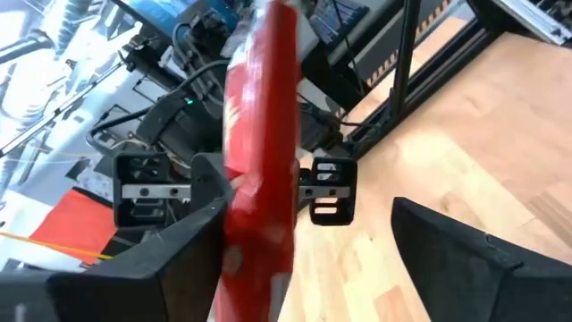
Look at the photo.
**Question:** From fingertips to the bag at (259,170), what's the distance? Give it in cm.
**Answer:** 3.1

